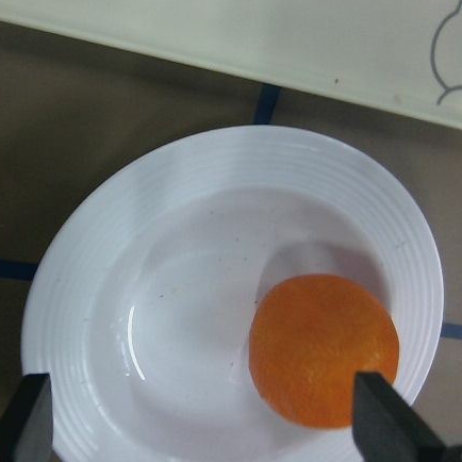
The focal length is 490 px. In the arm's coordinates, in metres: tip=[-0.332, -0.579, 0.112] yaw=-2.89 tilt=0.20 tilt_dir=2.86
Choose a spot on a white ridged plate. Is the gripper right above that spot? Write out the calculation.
White ridged plate: pixel (150, 281)
Spot straight below the gripper: (151, 281)
Offset right in the picture ≈ -0.001 m
Offset up in the picture ≈ -0.001 m
Picture right, in the arm's axes = (cos(yaw), sin(yaw)) = (cos(-2.89), sin(-2.89)) = (-0.969, -0.249)
Picture up, in the arm's axes = (-sin(yaw), cos(yaw)) = (0.249, -0.969)
Move = offset right · picture right + offset up · picture up = -0.001 · (-0.969, -0.249) + (-0.001) · (0.249, -0.969) = (0.001, 0.001) m
New position = tip + move = (-0.332, -0.579) + (0.001, 0.001) = (-0.331, -0.578) m
Distance to move = √(0.001² + 0.001²) = 0.001 m
Lined up (within 0.02 m)? 0.001 < 0.02, so yes
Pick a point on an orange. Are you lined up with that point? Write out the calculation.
Orange: pixel (320, 329)
Spot straight below the gripper: (151, 281)
Offset right in the picture ≈ 0.067 m
Offset up in the picture ≈ -0.011 m
Picture right, in the arm's axes = (cos(yaw), sin(yaw)) = (cos(-2.89), sin(-2.89)) = (-0.969, -0.249)
Picture up, in the arm's axes = (-sin(yaw), cos(yaw)) = (0.249, -0.969)
Move = offset right · picture right + offset up · picture up = 0.067 · (-0.969, -0.249) + (-0.011) · (0.249, -0.969) = (-0.068, -0.006) m
New position = tip + move = (-0.332, -0.579) + (-0.068, -0.006) = (-0.400, -0.585) m
Distance to move = √((-0.068)² + (-0.006)²) = 0.068 m
Lined up (within 0.02 m)? 0.068 ≥ 0.02, so no
